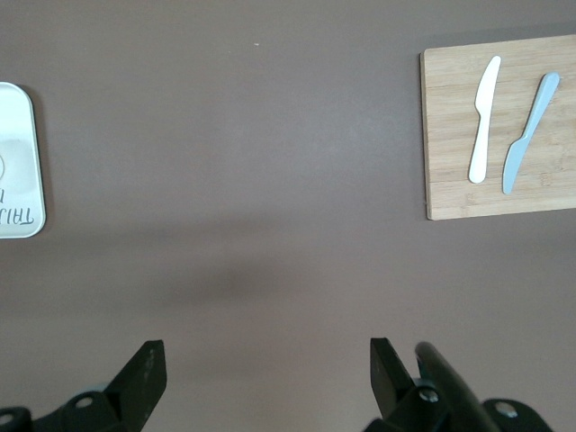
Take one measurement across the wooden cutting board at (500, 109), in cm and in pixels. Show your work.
Real span ≈ 23.3 cm
Edges: (497, 43), (505, 212)
Span in the image = √((505 − 497)² + (212 − 43)²) = 169 px
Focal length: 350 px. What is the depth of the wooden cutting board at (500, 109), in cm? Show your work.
Depth = focal length × real span / span in the image = 350 × 23.3 / 169 = 48.3 cm
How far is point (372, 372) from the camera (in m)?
0.143
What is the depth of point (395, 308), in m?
0.532
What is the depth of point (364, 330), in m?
0.537
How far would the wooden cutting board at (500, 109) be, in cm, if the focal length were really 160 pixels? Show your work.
Depth = focal length × real span / span in the image = 160 × 23.3 / 169 = 22.1 cm
